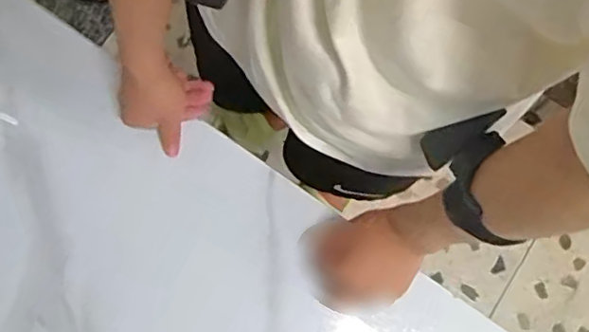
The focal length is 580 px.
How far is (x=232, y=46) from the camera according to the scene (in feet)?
1.844

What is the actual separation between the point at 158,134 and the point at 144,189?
6.1cm

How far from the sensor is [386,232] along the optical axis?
57.0cm

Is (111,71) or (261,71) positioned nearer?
(261,71)

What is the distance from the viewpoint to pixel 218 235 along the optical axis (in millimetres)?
632

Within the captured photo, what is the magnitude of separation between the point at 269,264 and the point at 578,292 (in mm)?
1054

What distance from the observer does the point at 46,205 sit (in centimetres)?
62.2

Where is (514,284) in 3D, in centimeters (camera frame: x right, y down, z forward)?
(51.9, 27.6, 137.7)

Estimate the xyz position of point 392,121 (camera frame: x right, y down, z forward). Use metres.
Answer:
(0.076, -0.034, 0.445)

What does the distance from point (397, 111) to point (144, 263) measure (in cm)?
33.3

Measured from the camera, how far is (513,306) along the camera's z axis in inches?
53.90

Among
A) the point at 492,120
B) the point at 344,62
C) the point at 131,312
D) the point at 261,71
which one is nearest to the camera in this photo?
the point at 344,62

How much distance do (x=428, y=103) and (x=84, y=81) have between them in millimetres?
399

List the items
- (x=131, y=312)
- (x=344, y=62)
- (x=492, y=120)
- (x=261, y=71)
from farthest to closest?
(x=131, y=312) > (x=261, y=71) > (x=492, y=120) > (x=344, y=62)

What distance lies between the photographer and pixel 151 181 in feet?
2.071

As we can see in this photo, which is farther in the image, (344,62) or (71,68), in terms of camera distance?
(71,68)

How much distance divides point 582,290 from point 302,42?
125.8cm

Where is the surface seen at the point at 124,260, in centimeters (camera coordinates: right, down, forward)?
(-17.8, 9.8, 62.0)

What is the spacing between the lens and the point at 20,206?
62.0cm

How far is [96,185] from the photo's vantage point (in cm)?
62.9

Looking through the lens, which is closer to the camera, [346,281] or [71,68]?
[346,281]

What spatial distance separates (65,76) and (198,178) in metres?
0.187

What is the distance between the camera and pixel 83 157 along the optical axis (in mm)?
632
